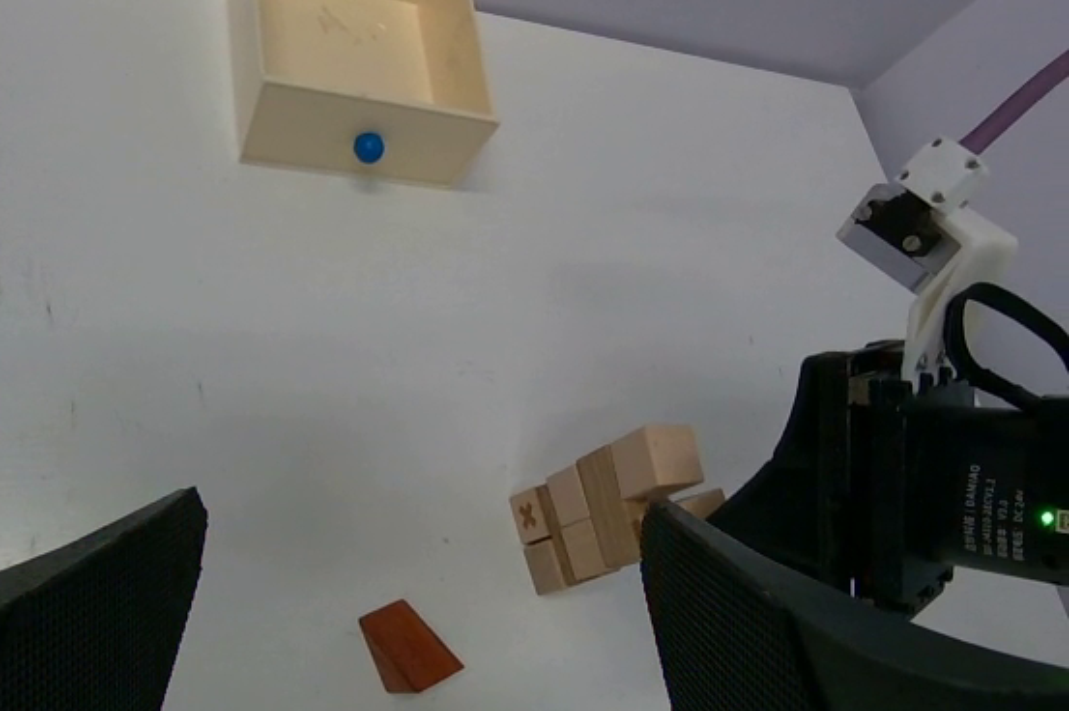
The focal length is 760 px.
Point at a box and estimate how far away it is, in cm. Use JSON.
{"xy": [358, 62], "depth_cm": 53.0}
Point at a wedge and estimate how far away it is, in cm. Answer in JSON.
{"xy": [408, 648], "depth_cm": 39.2}
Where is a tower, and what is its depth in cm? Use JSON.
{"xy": [606, 507], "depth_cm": 39.2}
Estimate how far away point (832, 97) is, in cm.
79.9
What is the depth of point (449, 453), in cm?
46.6
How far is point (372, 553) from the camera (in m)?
0.425
